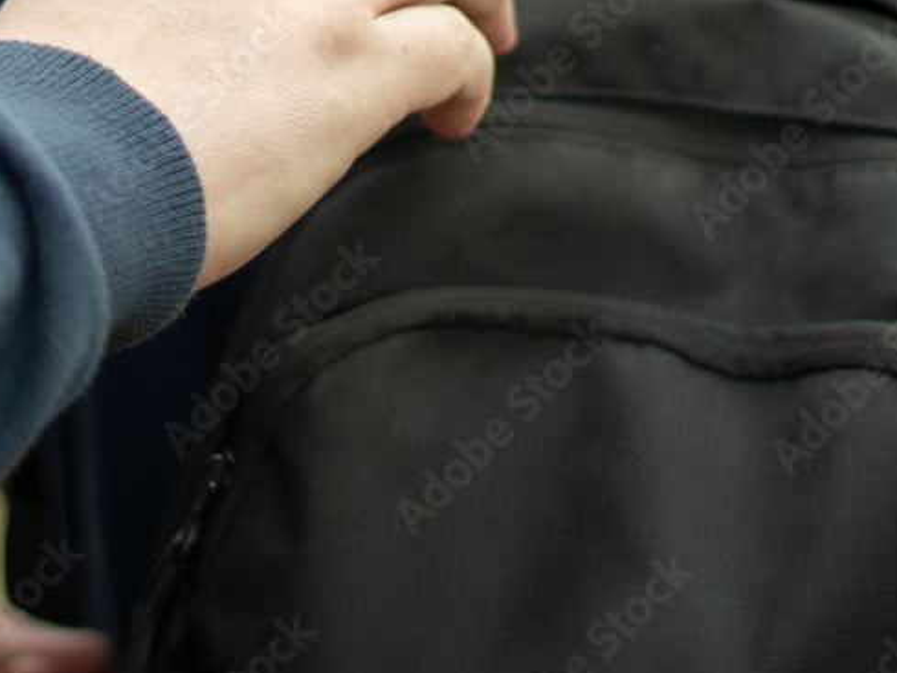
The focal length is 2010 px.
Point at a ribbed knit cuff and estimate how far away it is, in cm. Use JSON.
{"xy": [105, 173], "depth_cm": 47.3}
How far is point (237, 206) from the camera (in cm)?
50.6
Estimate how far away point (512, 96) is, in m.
0.63
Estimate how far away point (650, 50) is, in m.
0.63
